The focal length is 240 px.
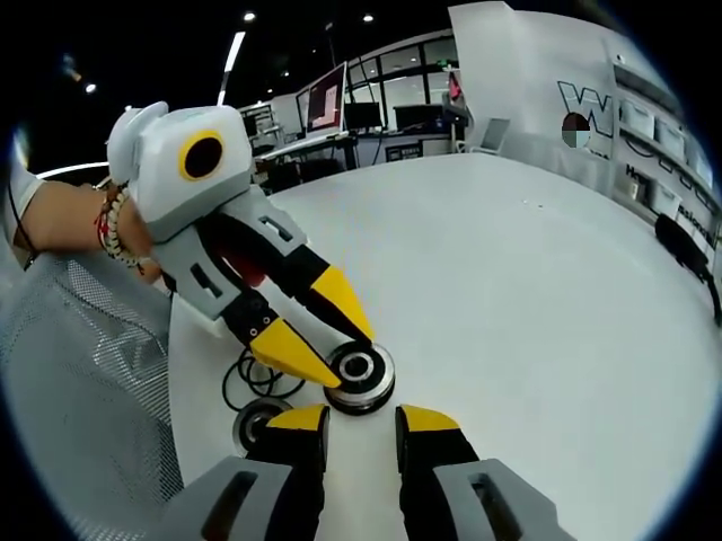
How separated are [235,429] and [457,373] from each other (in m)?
0.139

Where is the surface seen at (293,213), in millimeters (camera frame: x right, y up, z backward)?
(-120, 131, -389)

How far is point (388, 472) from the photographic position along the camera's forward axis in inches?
3.82

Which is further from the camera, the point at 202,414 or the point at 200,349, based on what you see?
the point at 200,349

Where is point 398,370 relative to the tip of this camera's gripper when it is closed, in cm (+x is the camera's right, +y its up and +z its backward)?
(1.9, 0.9, -2.1)

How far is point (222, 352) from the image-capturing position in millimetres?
169

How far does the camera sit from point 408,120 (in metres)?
2.416

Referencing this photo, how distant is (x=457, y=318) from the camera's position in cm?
17.4

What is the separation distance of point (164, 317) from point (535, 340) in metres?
0.387

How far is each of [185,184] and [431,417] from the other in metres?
0.154

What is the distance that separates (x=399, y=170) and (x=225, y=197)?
0.553 metres

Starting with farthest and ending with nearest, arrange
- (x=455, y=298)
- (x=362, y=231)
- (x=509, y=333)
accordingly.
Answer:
(x=362, y=231) > (x=455, y=298) > (x=509, y=333)

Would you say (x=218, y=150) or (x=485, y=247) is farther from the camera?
(x=485, y=247)

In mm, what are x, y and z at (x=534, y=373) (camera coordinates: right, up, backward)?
(117, -58, -125)

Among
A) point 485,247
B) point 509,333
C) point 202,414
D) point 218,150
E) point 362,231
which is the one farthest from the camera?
point 362,231

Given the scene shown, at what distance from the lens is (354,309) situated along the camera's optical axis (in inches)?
5.30

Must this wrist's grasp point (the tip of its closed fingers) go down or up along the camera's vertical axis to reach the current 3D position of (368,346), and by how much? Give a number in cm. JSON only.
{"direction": "up", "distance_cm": 2.7}

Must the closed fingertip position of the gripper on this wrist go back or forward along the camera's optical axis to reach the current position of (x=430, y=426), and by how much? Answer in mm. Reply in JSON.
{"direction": "back", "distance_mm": 46}

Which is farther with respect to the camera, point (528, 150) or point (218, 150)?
point (528, 150)

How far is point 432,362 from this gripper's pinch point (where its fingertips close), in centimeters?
4.9

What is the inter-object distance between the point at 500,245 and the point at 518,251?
0.024 metres

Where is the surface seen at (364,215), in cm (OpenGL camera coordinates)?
(0.3, 10.8, -34.3)

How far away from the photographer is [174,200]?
82 millimetres

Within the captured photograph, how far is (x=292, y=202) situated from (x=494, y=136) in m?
2.013

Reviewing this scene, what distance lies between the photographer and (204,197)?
0.332 ft

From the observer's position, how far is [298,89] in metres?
3.504

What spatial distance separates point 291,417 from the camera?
0.086m
